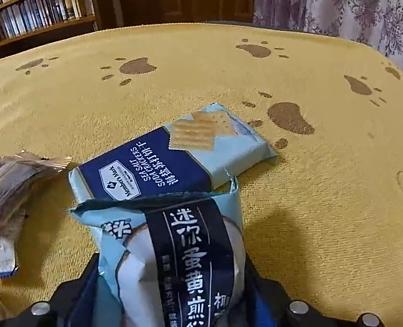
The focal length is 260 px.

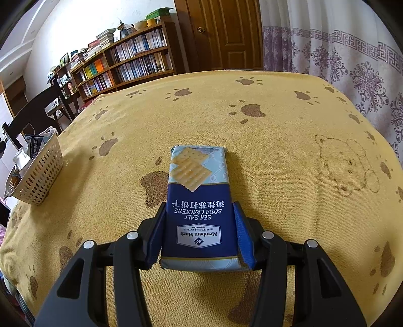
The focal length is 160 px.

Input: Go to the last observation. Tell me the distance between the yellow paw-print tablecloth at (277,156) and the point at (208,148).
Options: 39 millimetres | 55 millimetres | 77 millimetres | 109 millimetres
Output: 77 millimetres
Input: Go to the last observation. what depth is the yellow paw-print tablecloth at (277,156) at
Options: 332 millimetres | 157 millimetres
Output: 157 millimetres
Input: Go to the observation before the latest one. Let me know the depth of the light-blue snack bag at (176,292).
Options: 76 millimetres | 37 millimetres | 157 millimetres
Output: 76 millimetres
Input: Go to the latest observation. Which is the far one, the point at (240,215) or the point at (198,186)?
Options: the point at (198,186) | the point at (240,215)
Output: the point at (198,186)
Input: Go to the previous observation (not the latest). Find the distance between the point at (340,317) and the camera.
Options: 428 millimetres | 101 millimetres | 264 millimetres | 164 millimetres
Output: 101 millimetres
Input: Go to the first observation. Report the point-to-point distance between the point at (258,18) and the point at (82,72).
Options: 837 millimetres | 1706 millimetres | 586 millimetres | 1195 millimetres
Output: 1195 millimetres
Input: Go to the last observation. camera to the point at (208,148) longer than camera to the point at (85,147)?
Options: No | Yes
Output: No
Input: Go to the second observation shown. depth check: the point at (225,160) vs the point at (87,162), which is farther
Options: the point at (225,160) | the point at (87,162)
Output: the point at (87,162)
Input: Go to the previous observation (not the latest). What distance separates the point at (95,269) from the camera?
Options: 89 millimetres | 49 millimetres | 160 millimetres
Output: 89 millimetres
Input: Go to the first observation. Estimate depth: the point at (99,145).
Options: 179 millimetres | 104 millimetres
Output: 179 millimetres
